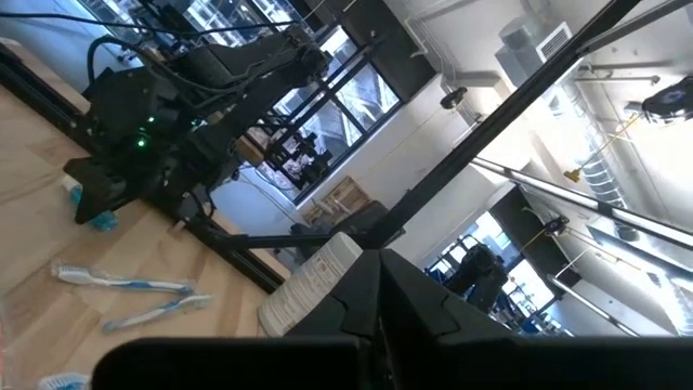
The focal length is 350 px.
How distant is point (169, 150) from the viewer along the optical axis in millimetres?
447

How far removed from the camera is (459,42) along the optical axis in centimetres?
403.0

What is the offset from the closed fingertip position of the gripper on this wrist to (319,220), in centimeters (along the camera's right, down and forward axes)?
(-39.3, 27.4, 456.4)

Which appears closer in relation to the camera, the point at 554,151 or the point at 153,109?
the point at 153,109

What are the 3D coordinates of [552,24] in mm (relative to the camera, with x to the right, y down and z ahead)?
(1610, -1373, 2739)

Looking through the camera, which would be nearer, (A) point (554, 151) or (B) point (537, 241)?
(A) point (554, 151)

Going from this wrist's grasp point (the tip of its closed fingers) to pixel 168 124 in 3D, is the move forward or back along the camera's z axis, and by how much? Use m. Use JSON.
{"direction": "forward", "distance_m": 0.301}

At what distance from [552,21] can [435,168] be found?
2.836 meters

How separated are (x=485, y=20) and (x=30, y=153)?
12.555ft

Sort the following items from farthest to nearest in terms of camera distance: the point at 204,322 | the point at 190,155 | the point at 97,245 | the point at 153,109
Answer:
the point at 190,155 > the point at 204,322 > the point at 97,245 > the point at 153,109

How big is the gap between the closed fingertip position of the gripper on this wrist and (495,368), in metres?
0.069

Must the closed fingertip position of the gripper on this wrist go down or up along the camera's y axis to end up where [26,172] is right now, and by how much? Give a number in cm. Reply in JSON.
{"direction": "up", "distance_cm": 5.2}

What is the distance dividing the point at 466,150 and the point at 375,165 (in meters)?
4.197

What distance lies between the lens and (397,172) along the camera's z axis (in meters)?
4.970

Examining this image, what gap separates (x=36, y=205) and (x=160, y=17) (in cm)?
413.1

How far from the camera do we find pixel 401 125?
487.9 cm

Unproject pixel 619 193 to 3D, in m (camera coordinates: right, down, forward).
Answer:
(2.622, -0.048, 3.355)

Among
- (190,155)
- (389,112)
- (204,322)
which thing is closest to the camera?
(204,322)

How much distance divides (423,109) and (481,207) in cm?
155.7

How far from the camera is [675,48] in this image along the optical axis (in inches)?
91.17

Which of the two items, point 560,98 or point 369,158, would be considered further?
point 369,158

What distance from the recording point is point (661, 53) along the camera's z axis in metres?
2.414

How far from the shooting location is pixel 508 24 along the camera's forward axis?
294.5 cm

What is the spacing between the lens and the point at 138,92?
370mm

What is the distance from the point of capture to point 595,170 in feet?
10.855

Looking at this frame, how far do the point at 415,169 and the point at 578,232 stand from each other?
2351 mm

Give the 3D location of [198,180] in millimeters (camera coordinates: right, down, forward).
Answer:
(-283, -34, 659)
